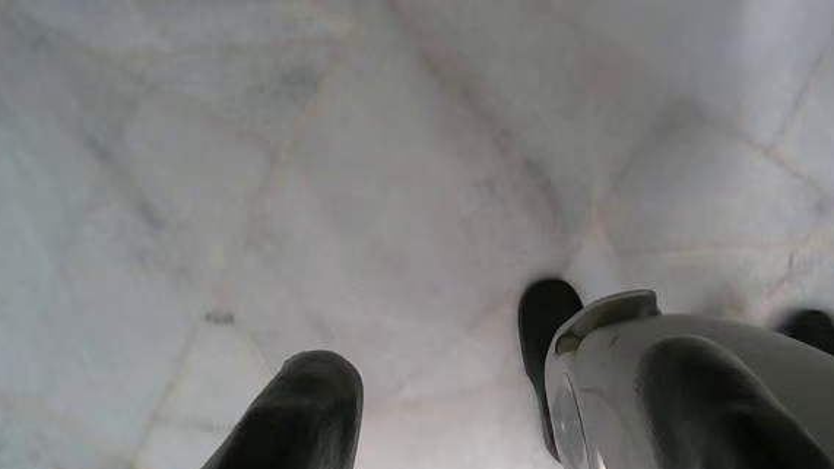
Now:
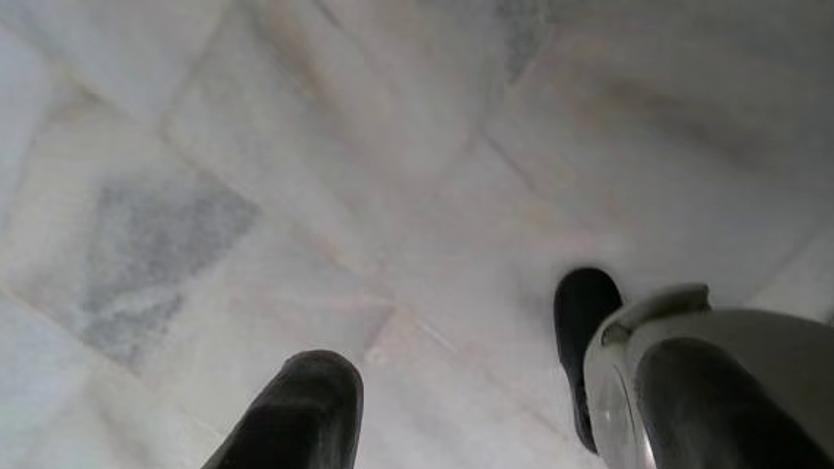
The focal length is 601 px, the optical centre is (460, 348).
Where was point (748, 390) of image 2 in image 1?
on the gripper
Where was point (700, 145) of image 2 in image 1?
out of view
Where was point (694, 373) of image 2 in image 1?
on the gripper
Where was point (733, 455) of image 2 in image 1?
on the gripper
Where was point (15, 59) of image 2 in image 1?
out of view
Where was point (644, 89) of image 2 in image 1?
out of view
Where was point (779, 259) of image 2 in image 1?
out of view
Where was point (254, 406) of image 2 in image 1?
on the gripper
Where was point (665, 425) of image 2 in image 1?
on the gripper
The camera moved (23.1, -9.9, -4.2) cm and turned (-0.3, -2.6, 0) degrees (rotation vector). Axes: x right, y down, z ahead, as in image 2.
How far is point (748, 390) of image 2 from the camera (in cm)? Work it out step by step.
Same point in image 1: it moves with the camera, so can't triangulate
Depth: about 8.1 cm
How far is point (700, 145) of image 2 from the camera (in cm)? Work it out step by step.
Same point in image 1: out of view, so can't triangulate
Depth: about 56.5 cm
